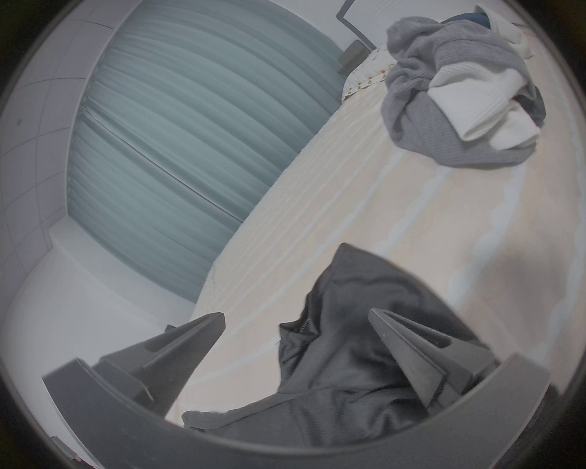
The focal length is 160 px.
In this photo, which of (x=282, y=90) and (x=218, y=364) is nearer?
(x=218, y=364)

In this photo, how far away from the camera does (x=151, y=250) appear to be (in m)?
1.469

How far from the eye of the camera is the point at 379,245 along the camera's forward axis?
0.486 feet

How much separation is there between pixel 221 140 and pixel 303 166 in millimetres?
935

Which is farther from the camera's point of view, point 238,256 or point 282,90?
point 282,90

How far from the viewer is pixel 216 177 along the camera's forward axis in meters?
1.233

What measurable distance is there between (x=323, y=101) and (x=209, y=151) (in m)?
1.011

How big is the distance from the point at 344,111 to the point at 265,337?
858 mm

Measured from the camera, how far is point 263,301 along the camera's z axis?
0.879 feet

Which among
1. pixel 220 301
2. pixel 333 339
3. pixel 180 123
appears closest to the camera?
pixel 333 339

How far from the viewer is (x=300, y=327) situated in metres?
0.163

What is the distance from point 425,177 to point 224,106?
1.402m

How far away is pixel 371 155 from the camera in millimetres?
245

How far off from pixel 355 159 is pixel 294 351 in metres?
0.329

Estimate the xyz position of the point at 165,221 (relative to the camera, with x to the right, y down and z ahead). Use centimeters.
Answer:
(-130.0, -13.2, 134.7)

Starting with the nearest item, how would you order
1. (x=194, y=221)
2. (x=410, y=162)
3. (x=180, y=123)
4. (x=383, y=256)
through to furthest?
(x=383, y=256)
(x=410, y=162)
(x=180, y=123)
(x=194, y=221)

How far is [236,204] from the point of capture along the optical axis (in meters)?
1.377

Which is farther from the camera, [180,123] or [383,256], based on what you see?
[180,123]

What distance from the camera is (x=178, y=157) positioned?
108.5 centimetres

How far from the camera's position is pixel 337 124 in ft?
1.849

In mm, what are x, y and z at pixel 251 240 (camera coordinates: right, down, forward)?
(-151, 22, 575)

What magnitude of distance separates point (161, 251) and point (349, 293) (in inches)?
82.64

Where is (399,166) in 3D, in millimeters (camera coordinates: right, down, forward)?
(143, -91, 177)
